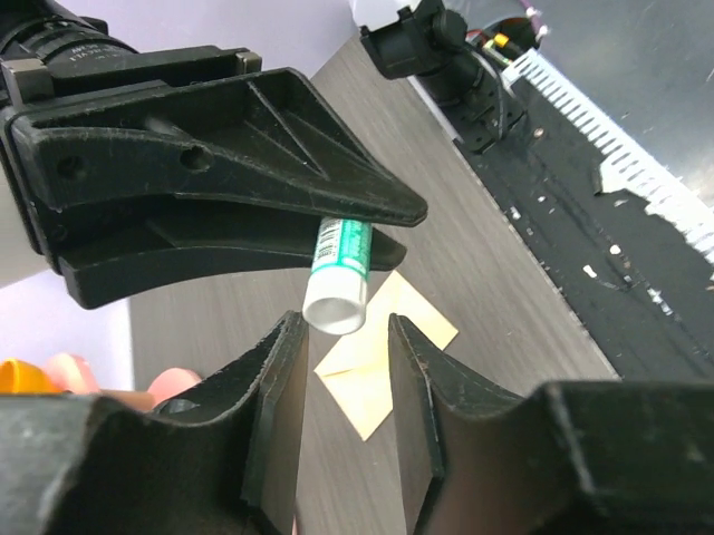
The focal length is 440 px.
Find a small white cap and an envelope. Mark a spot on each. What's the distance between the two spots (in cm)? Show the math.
Small white cap: at (336, 295), depth ≈ 12.8 cm
Envelope: at (353, 370), depth ≈ 51.1 cm
Gap across the image ≈ 11.0 cm
Depth gap = 51.1 − 12.8 = 38.3 cm
Total distance = √(gap across the image² + depth gap²) = √(11.0² + 38.3²) = 39.8 cm
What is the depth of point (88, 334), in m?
0.835
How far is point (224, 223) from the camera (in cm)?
16.6
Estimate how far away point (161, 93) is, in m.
0.133
